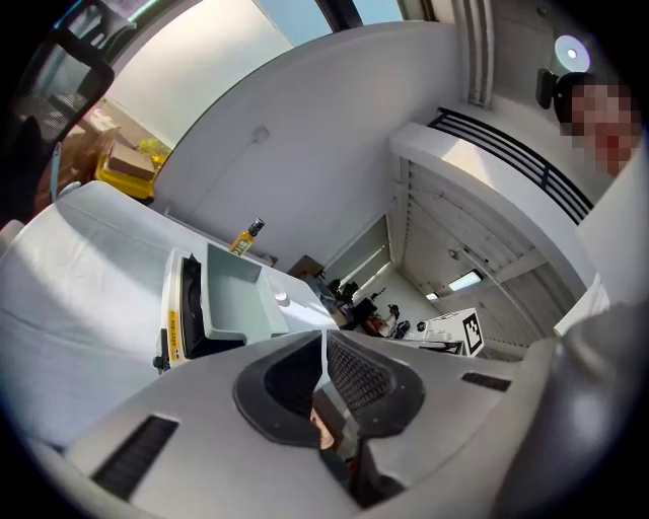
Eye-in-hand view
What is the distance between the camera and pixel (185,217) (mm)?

Approximately 899 millimeters.

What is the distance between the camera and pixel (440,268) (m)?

Roughly 3.18 meters from the viewpoint.

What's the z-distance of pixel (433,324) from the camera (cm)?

About 21 centimeters from the camera.

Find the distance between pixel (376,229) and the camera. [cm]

333 centimeters from the camera.

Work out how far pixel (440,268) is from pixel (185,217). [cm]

451 centimeters

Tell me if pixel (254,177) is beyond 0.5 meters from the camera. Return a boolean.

true

